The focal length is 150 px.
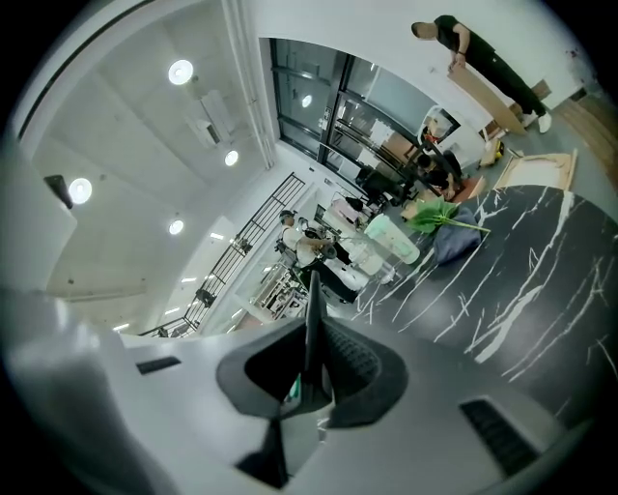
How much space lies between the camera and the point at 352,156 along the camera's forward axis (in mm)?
3858

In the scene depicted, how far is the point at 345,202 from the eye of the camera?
498.8cm

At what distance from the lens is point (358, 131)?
3.022 meters

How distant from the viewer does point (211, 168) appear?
4.250 meters

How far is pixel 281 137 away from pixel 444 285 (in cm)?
678.3

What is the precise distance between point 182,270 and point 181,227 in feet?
7.582

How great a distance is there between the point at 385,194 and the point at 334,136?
2.745 meters

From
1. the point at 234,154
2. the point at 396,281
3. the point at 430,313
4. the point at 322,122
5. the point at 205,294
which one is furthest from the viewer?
the point at 205,294

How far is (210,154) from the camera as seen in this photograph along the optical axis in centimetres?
384.5

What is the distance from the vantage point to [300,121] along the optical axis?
388.9 centimetres

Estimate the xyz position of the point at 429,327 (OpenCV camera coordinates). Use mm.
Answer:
(254, 175, 241)

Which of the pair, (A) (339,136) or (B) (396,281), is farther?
(A) (339,136)

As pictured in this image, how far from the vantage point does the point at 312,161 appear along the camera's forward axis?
503.0 centimetres

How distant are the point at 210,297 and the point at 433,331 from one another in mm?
6825

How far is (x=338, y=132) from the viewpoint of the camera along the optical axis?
3.417 m

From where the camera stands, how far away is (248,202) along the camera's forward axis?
5.780 m

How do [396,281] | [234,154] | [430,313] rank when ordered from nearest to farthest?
[430,313] < [396,281] < [234,154]

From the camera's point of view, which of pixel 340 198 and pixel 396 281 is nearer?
pixel 396 281

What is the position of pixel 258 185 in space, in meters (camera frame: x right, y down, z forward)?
(-2.367, -2.710, 5.989)

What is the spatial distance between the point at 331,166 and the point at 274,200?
2654mm

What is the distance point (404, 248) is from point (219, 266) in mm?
6487

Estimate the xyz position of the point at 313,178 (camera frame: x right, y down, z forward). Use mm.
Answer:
(67, -2777, 5655)

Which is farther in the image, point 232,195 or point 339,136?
point 232,195
